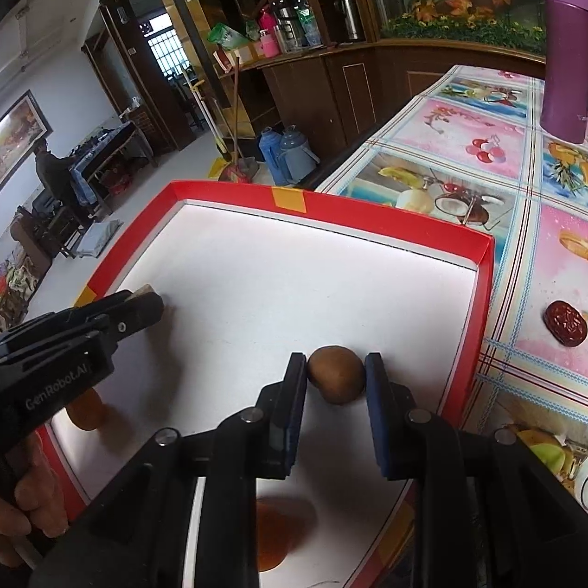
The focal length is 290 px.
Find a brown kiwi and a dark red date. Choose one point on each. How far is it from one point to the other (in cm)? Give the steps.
Brown kiwi: pixel (336, 373), depth ≈ 11.2 cm
Dark red date: pixel (565, 322), depth ≈ 11.0 cm
Offset across the image ≈ 11.8 cm
Depth offset = 11.2 - 11.0 = 0.2 cm
Straight-line distance = √(offset across the image² + depth offset²) = √(11.8² + 0.2²) = 11.8 cm
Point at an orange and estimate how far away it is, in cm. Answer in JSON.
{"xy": [273, 532], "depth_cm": 9.2}
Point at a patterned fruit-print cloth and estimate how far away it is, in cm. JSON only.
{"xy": [577, 273], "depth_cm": 13.4}
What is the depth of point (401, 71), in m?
0.968
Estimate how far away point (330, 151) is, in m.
1.450
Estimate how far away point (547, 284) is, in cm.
13.8
